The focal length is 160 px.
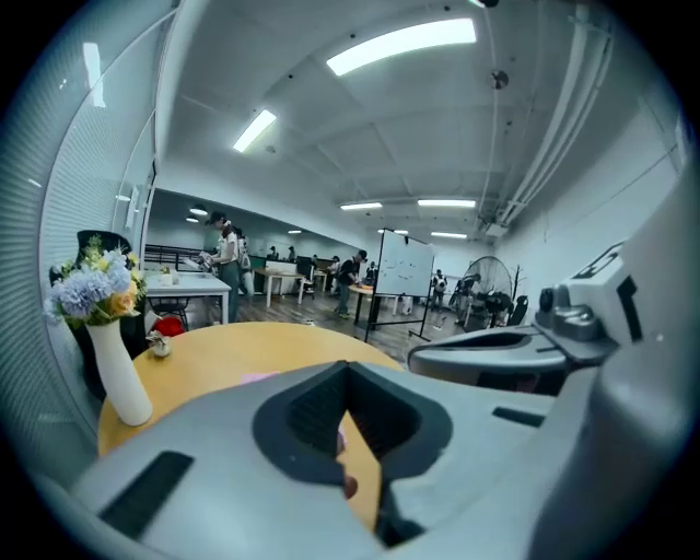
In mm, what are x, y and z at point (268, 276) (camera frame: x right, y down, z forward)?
(-1678, -74, 3336)

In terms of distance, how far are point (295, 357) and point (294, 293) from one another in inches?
175.41

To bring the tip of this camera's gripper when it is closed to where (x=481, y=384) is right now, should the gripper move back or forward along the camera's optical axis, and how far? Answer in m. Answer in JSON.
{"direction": "back", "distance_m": 0.046}

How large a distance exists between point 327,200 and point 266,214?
2.070 metres

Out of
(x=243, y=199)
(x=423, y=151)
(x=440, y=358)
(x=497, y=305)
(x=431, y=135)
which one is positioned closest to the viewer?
(x=440, y=358)

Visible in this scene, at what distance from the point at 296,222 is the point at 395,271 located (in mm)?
3405

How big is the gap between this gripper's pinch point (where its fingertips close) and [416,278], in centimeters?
257.2

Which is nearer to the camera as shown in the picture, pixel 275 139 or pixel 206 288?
pixel 206 288

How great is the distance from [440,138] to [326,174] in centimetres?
288.0

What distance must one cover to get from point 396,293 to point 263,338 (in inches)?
76.01

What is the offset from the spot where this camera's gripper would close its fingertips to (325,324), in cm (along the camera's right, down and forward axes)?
(-41.1, 78.7, 290.6)

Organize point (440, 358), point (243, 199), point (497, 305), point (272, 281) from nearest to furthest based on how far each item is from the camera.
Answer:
point (440, 358) < point (497, 305) < point (243, 199) < point (272, 281)

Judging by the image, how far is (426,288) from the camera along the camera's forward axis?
102.02 inches

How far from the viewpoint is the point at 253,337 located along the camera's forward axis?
687 mm

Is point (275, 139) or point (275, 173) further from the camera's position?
point (275, 173)

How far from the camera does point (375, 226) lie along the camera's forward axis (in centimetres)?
577.1

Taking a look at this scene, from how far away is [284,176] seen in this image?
3756 mm

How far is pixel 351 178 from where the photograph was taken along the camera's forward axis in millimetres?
4066

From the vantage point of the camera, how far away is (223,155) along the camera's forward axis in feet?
8.143

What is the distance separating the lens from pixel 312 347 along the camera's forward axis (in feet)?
2.311

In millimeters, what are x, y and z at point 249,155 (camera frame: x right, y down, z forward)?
(-2207, -2827, 2907)

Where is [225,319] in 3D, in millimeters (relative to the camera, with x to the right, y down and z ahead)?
(-1261, 421, 1469)

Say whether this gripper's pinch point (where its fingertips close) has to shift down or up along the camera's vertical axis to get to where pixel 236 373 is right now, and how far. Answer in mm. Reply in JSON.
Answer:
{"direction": "down", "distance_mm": 251}

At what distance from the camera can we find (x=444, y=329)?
11.469ft

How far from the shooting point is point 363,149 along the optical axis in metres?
2.939

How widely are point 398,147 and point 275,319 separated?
4.077 metres

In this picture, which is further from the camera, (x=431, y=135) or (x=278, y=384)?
(x=431, y=135)
